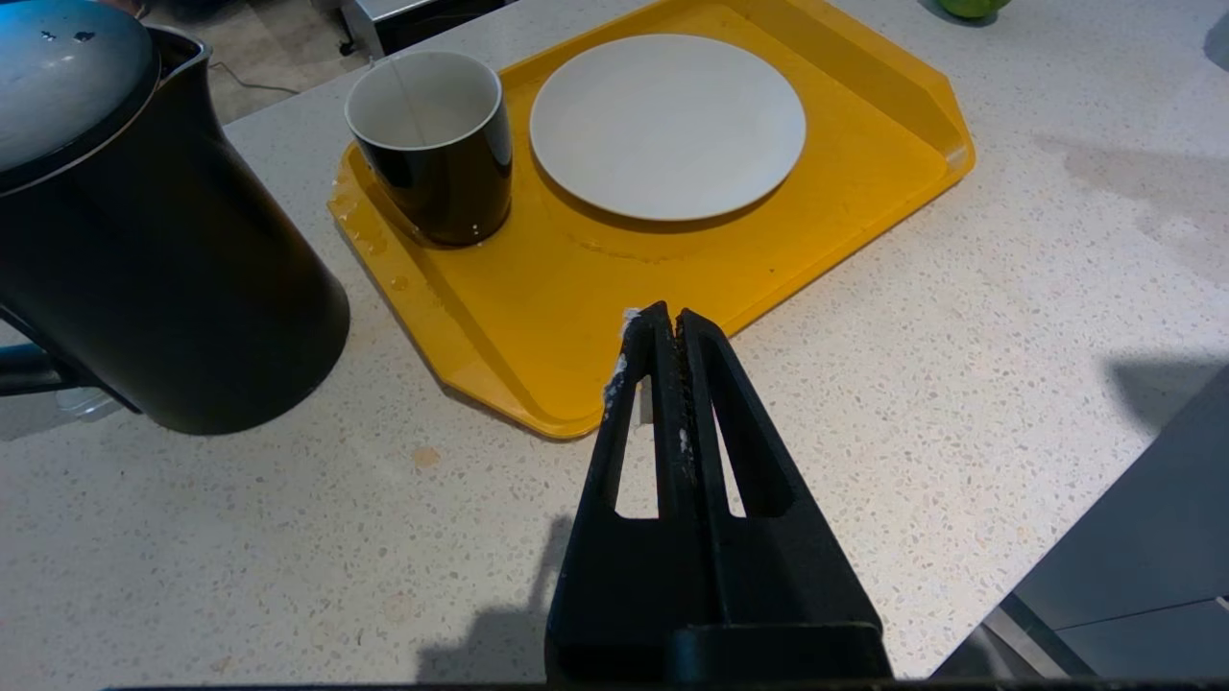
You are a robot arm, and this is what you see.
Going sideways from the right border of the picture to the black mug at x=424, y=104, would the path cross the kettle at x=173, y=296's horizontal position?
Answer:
No
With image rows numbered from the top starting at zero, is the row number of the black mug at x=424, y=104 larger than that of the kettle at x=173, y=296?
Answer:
No
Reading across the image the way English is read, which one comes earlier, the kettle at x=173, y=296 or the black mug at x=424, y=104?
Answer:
The kettle
